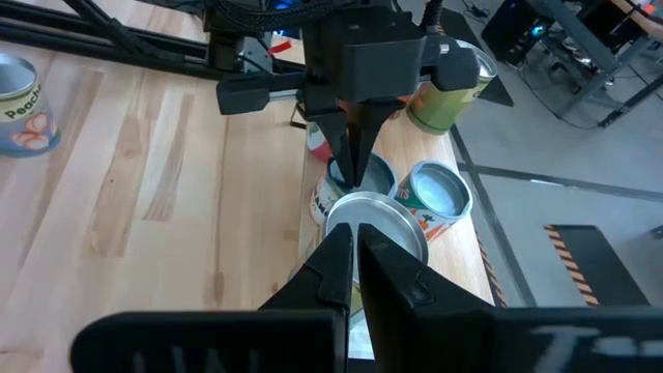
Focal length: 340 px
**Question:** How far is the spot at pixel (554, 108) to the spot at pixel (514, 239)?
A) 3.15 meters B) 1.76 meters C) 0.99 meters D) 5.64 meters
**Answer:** B)

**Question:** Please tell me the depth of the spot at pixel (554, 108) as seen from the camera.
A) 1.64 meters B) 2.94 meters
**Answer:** B)

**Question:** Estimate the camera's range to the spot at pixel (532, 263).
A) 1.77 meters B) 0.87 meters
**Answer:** A)

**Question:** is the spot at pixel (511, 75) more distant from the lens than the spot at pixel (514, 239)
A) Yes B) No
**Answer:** A)

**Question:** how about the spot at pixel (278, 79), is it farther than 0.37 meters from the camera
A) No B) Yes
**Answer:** A)

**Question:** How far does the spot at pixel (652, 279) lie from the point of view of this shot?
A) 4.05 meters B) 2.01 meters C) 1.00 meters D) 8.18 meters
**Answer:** B)

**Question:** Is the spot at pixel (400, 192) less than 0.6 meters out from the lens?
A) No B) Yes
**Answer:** B)

